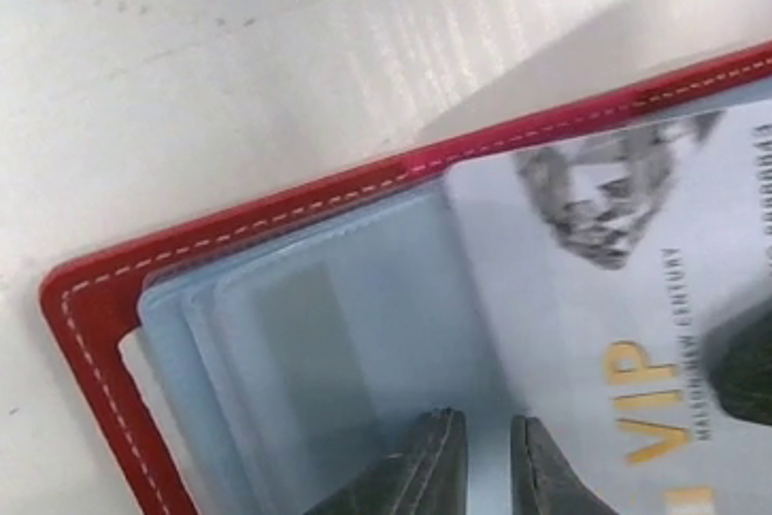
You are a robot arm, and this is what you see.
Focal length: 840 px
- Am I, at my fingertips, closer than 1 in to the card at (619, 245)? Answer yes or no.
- No.
